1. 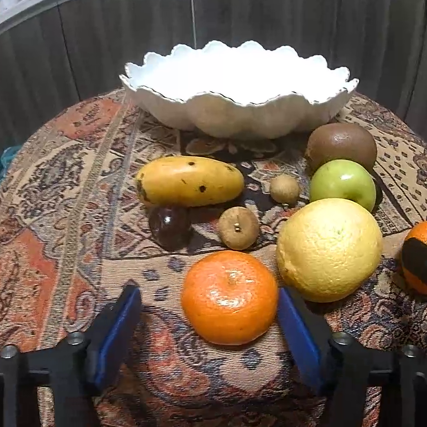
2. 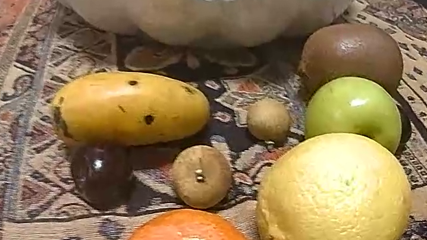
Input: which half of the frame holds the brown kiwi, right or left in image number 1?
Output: Right.
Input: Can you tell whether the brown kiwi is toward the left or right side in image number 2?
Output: Right.
